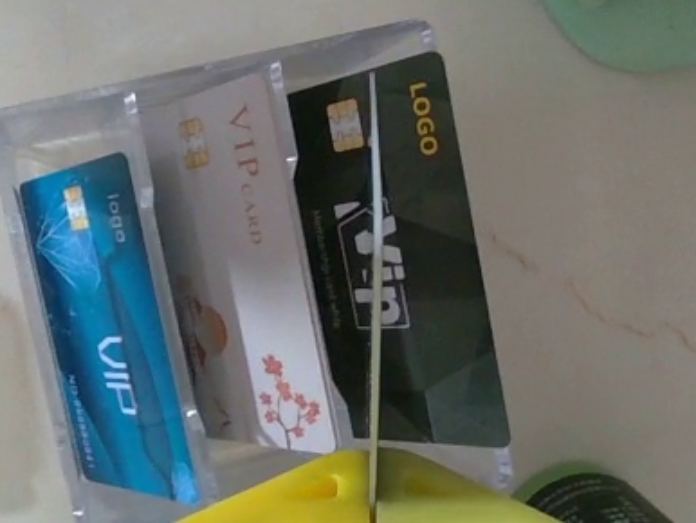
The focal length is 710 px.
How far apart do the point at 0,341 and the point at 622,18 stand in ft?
0.63

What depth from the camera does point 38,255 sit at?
0.19 metres

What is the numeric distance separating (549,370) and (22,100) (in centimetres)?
17.5

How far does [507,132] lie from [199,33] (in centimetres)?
9.5

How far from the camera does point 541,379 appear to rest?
21.9 cm

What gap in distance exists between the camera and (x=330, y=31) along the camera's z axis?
20.4 centimetres

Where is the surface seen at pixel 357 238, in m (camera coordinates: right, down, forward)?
(0.002, -0.005, 0.159)

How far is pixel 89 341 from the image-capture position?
185mm

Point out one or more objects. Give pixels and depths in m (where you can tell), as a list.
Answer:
- black card [421, 271]: 0.152 m
- clear box [60, 141]
- white card [240, 289]: 0.167 m
- blue card [105, 325]: 0.179 m

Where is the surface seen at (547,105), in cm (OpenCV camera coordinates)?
(6.0, -4.7, 21.1)

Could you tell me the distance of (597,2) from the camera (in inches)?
7.02

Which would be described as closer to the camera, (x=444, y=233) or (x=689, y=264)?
(x=444, y=233)

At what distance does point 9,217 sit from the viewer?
20.4 centimetres

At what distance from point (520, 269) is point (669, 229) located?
49 millimetres

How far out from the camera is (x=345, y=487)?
0.08 metres

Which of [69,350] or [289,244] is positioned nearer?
[289,244]

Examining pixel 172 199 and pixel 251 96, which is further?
pixel 172 199

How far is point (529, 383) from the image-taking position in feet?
0.72
